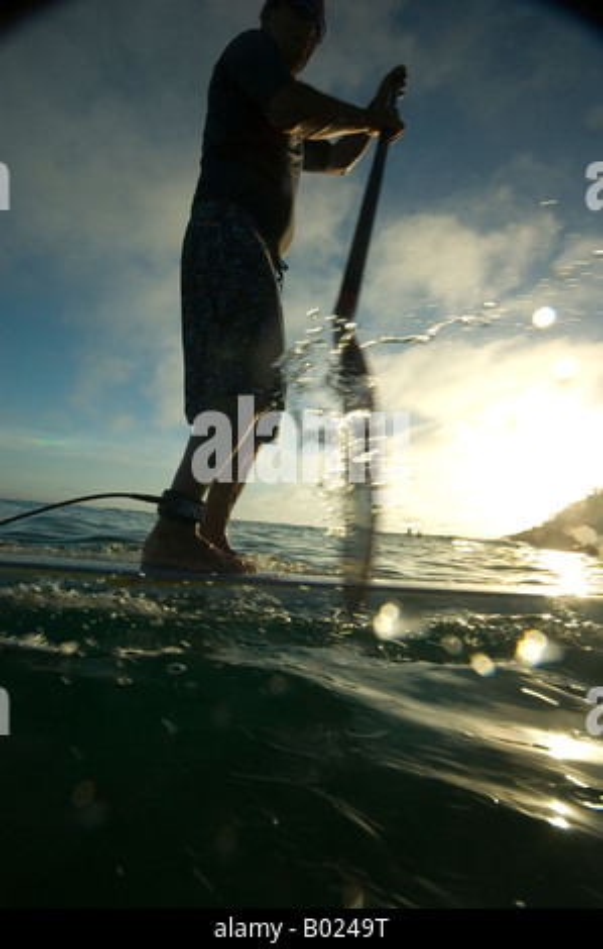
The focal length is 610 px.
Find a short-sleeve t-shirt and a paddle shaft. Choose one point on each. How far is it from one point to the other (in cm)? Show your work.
Short-sleeve t-shirt: at (251, 140), depth ≈ 168.9 cm
Paddle shaft: at (362, 237), depth ≈ 180.0 cm
Offset across the image ≈ 39.2 cm
Depth offset = 180.0 - 168.9 = 11.1 cm
Straight-line distance = √(offset across the image² + depth offset²) = √(39.2² + 11.1²) = 40.7 cm
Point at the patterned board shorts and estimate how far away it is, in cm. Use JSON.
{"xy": [228, 311], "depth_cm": 163.5}
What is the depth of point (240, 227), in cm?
162.8
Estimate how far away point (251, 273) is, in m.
1.625
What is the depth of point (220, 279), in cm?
163.0
